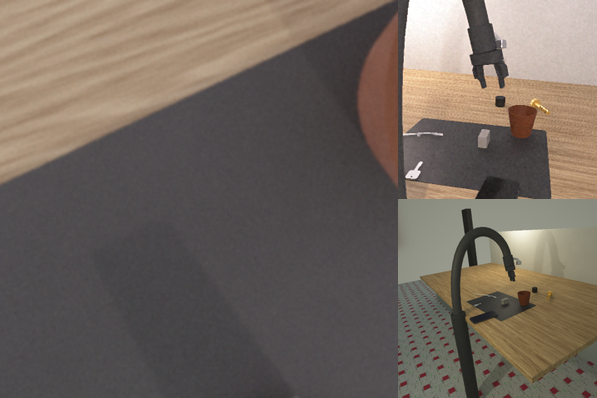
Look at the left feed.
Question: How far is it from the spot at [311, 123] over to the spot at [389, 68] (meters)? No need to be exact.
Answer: 0.08 m

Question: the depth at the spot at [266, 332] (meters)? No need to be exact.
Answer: 0.25 m

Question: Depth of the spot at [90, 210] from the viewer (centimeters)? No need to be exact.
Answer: 24 cm

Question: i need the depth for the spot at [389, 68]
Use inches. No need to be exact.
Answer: 6 in

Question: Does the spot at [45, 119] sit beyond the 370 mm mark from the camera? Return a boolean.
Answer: False

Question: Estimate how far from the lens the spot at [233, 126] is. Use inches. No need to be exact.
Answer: 9 in

